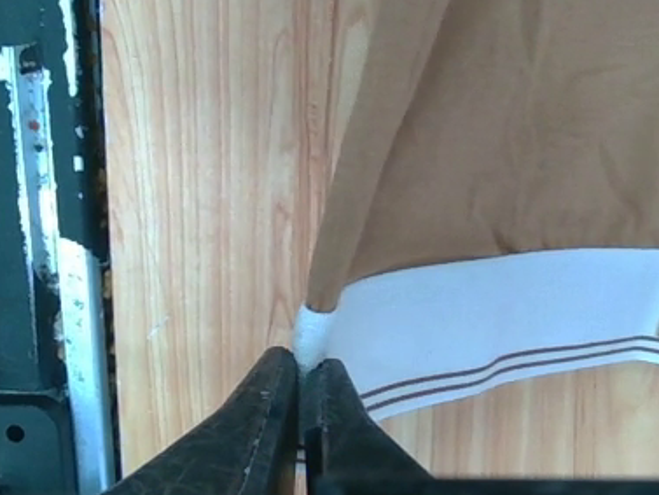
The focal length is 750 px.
Question: how far the point at (x=525, y=427) from the point at (x=109, y=408)
Use centimetres. Reply in plain English.
Answer: approx 14 cm

Question: how far the point at (x=437, y=90) from the point at (x=581, y=226)
Use centimetres. Reply in plain English.
Answer: approx 6 cm

Question: how far the point at (x=548, y=67) from the point at (x=84, y=494)
Use centimetres. Reply in plain English.
Answer: approx 20 cm

Question: From the camera, how far is the point at (x=437, y=90)? Use centimetres. Reply in plain English.
Answer: Roughly 22 cm from the viewpoint.

Question: Need depth of the point at (x=525, y=427) from the camera. Use centimetres. Reply in plain English.
Answer: It's roughly 25 cm from the lens.

